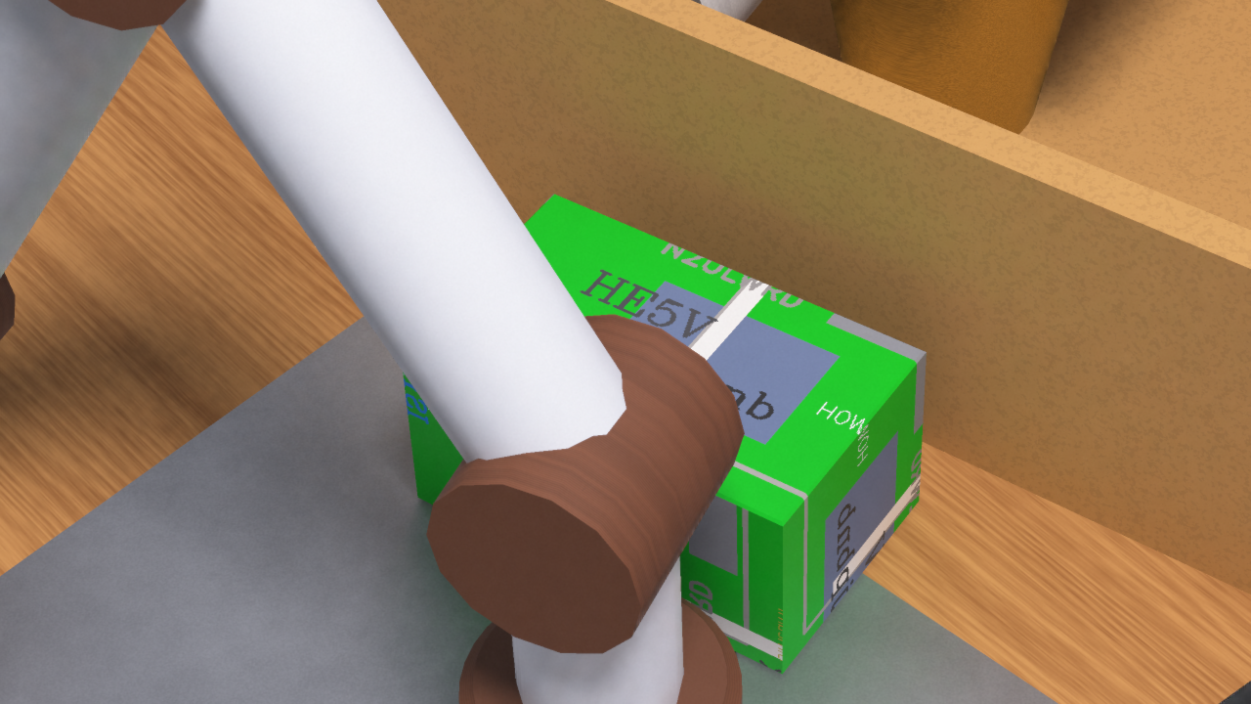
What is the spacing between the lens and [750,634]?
86.3 cm

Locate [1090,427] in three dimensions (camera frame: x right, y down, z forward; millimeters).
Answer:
(131, 21, 879)

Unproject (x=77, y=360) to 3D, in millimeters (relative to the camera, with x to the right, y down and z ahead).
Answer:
(-170, 3, 965)

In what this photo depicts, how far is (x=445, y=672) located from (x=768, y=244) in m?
0.16

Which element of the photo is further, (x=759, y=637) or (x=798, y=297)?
(x=798, y=297)

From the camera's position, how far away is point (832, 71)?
0.86 meters

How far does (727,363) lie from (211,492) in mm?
167

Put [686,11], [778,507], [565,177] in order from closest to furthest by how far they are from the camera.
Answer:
[778,507], [686,11], [565,177]

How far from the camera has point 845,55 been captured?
1005 mm

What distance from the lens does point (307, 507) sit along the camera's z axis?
0.92m

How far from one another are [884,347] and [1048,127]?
0.18m

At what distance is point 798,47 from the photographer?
873mm

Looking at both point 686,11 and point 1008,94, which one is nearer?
point 686,11

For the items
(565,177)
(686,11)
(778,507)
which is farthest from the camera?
(565,177)

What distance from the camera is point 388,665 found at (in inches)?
34.43

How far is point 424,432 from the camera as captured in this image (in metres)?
0.89

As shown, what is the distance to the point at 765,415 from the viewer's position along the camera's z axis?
0.85 m

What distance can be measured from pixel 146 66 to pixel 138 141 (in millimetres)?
39

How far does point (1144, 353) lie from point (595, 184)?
0.616ft

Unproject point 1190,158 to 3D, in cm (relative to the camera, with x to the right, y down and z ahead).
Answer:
(18.4, -6.3, 100.9)

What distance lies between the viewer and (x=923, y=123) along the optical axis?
84.8 centimetres

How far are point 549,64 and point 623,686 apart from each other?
21.6 centimetres
